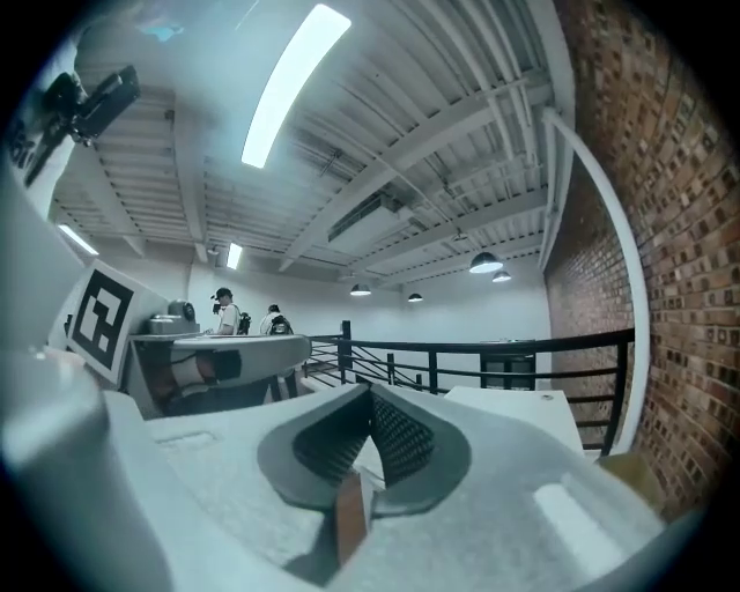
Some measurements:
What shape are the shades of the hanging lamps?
The lamp shades are dome-shaped.
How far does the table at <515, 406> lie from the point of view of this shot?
Approximately 0.57 m.
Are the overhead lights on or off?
The overhead lights are on.
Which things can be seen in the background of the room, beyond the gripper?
There are two people, a black railing, hanging lamps, ceiling lights and a brick wall.
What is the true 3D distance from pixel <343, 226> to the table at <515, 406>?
Approximately 2.97 m.
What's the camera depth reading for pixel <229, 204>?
Around 2.03 m.
